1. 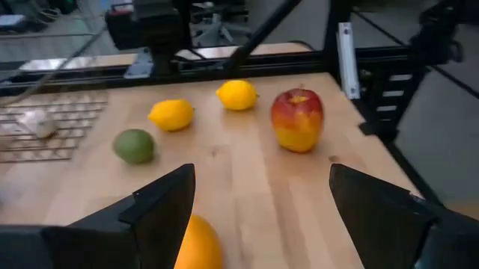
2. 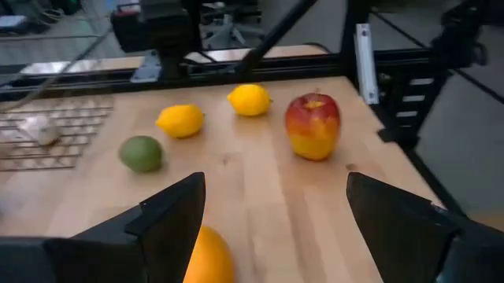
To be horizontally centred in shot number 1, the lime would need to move right.
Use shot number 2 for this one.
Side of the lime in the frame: left.
